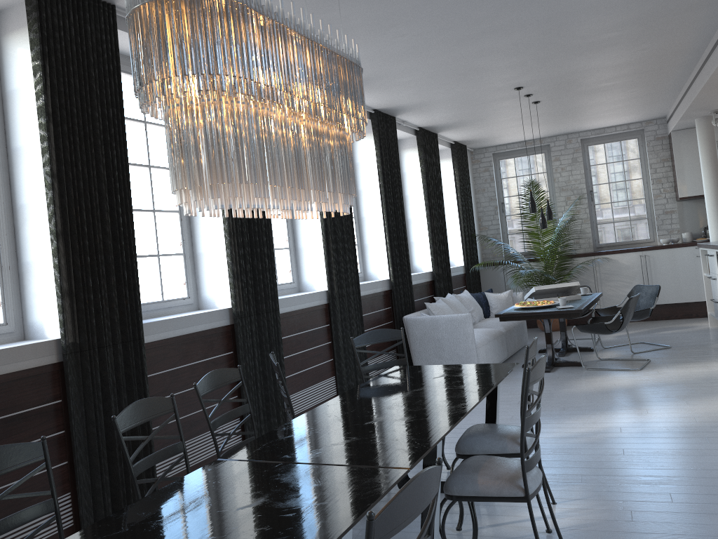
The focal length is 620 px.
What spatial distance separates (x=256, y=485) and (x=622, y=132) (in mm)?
10170

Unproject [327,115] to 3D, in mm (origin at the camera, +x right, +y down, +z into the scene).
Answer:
(-127, -526, 2533)

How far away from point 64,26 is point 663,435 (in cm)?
480

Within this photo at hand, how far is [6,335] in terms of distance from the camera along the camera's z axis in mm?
3627

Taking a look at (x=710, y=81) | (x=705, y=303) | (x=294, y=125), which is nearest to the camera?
(x=294, y=125)

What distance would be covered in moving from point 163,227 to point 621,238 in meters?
8.47

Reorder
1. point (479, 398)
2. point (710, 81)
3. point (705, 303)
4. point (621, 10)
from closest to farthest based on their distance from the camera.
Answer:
1. point (479, 398)
2. point (621, 10)
3. point (710, 81)
4. point (705, 303)

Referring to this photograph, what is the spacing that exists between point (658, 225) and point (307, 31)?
9.62 m

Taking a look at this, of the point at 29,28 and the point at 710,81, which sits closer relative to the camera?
the point at 29,28

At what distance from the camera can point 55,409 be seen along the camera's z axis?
348cm

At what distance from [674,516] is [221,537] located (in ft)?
8.09

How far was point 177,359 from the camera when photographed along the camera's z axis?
436 cm

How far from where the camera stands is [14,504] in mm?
3216

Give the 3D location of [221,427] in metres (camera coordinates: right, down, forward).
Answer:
(-1.04, 1.38, 4.68)

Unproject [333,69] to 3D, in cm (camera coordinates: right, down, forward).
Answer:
(-11, -72, 257)

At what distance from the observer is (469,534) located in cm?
322

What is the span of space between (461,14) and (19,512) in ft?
14.2

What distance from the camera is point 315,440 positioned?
109 inches

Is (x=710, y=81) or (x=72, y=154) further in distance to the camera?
(x=710, y=81)

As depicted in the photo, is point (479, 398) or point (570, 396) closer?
point (479, 398)

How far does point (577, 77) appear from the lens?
719 cm

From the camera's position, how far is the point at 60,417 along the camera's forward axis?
3504 millimetres

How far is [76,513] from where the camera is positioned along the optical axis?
3524 millimetres
